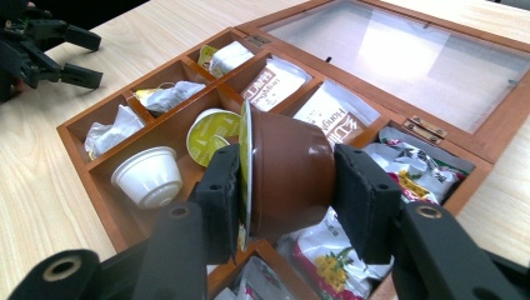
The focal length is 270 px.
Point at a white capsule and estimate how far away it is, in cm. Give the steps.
Pixel: (149, 175)
Edge pixels: (118, 185), (179, 172)
Size in the image = √((179 - 118)² + (185 - 172)²) = 62 px
True size ≈ 4.5 cm
Distance = focal length · true size / size in the image = 270 · 4.5 / 62 = 19.6 cm
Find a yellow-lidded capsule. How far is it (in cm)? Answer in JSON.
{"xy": [208, 133], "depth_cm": 22.2}
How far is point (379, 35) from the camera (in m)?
0.332
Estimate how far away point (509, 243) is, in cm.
18.1
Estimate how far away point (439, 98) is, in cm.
25.3
